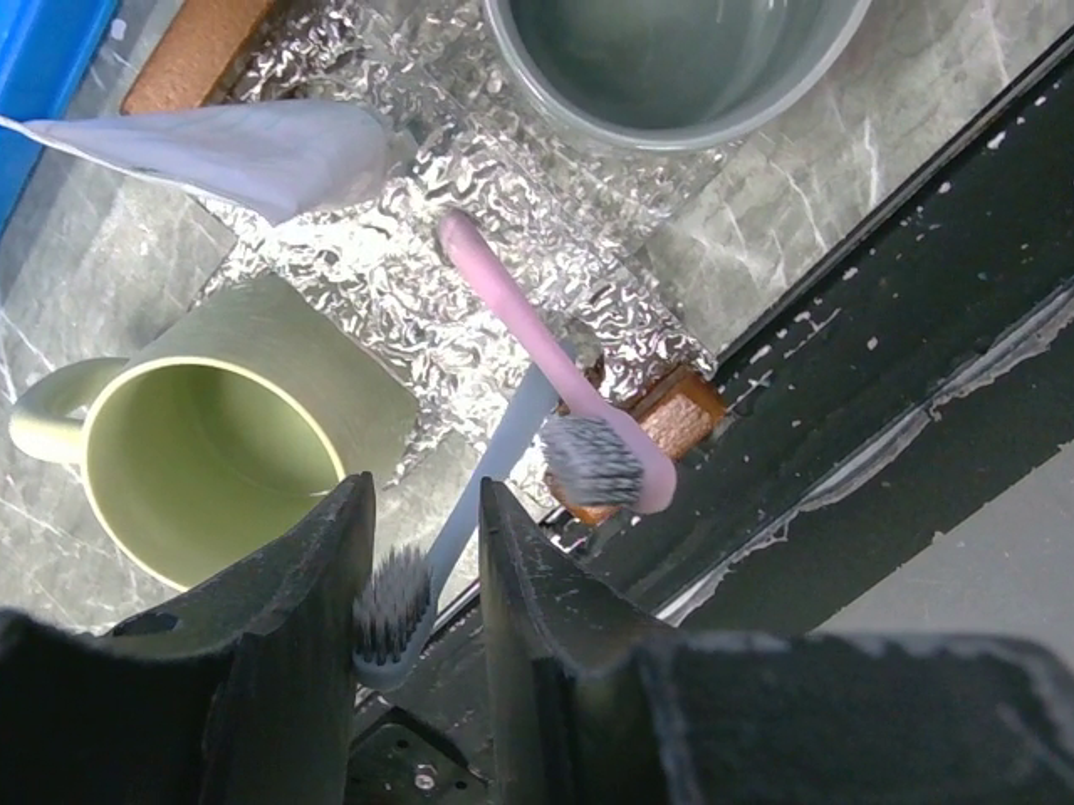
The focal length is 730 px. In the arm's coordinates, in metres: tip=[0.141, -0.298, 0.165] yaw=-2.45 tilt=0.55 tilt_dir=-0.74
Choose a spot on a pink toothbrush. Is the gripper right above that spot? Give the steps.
Pink toothbrush: pixel (613, 470)
Spot straight below the gripper: (426, 491)
Offset right in the image ≈ 0.034 m
Offset up in the image ≈ 0.020 m
Image right, in the arm's axes = (cos(yaw), sin(yaw)) = (cos(-2.45), sin(-2.45)) = (-0.770, -0.638)
Image up, in the arm's axes = (-sin(yaw), cos(yaw)) = (0.638, -0.770)
Move = offset right * image right + offset up * image up = 0.034 * (-0.770, -0.638) + 0.020 * (0.638, -0.770) = (-0.013, -0.037) m
New position = tip + move = (0.141, -0.298) + (-0.013, -0.037) = (0.128, -0.335) m
Length of the move = sqrt((-0.013)^2 + (-0.037)^2) = 0.039 m
Lined up (within 0.02 m)? 0.039 >= 0.02, so no
